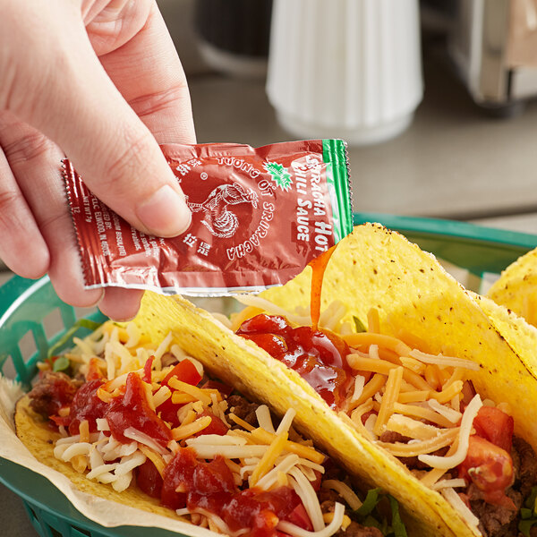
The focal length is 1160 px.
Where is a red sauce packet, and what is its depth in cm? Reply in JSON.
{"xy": [225, 220], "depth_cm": 29.9}
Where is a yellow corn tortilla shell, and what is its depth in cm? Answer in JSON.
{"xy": [44, 455], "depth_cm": 31.5}
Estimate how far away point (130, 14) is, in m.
0.34
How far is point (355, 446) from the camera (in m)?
0.28
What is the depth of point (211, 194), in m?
0.30
